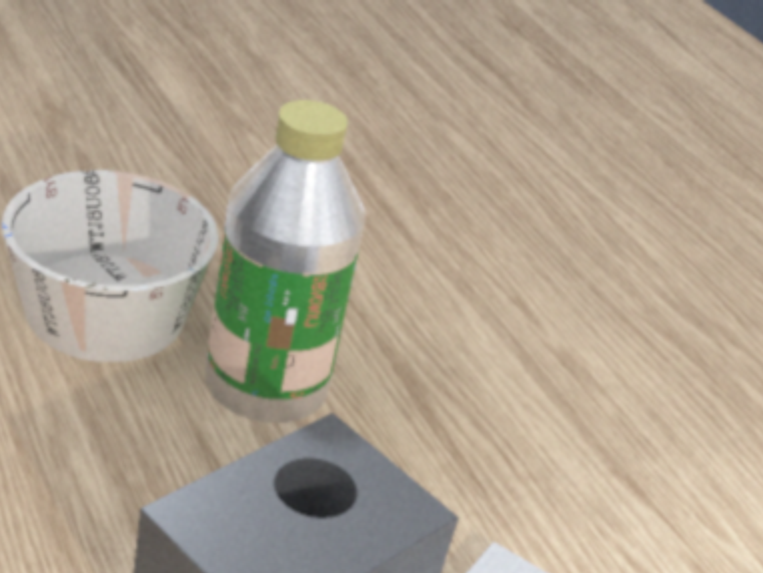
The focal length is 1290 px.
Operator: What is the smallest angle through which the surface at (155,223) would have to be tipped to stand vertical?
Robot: roughly 13 degrees
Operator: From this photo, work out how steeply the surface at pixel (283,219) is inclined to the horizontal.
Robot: roughly 58 degrees
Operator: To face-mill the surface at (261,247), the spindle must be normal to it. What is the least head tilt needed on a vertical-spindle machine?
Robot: roughly 90 degrees
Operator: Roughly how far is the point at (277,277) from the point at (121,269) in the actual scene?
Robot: roughly 5.8 inches
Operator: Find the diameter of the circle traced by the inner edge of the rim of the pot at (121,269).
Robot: roughly 3.9 inches
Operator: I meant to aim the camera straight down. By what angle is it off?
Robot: roughly 56 degrees
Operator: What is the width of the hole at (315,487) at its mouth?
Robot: roughly 1.3 inches
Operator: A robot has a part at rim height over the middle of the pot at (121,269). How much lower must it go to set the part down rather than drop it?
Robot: roughly 1.8 inches
